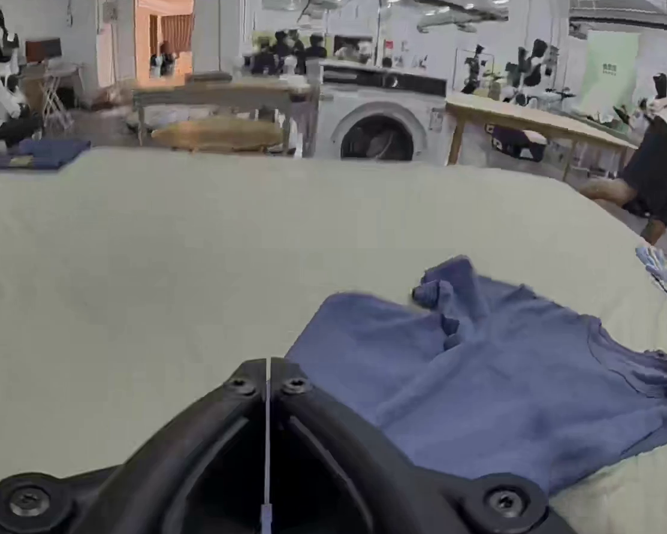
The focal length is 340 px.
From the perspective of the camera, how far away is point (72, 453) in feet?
0.672

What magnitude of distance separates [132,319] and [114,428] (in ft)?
0.474

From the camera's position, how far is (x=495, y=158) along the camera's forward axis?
157.09 inches

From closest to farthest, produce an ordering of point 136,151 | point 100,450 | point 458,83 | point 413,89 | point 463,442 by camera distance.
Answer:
point 100,450 → point 463,442 → point 136,151 → point 413,89 → point 458,83

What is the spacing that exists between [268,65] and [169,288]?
8.203ft

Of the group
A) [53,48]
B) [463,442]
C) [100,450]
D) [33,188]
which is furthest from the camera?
[53,48]

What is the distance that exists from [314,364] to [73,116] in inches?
206.98

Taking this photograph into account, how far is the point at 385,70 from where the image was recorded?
49.37 inches

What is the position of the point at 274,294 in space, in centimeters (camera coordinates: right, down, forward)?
(-7.5, 3.7, 44.0)

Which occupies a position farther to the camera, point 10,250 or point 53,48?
point 53,48

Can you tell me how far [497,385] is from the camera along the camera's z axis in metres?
0.358

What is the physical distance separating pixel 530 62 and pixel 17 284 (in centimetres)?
492.3

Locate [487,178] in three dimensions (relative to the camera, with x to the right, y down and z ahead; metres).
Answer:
(0.510, -0.263, 1.029)

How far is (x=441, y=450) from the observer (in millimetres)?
289

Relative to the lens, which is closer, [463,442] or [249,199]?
[463,442]

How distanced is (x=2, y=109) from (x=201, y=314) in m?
3.779

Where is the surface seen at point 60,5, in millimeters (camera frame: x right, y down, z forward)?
(-4224, -4129, 3053)

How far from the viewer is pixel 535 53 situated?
329.1 cm

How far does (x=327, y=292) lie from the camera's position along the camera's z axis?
1.517 ft

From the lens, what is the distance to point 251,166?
856 millimetres

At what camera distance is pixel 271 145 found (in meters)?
1.553

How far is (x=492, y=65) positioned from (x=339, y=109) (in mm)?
6321

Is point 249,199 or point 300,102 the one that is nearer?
point 249,199
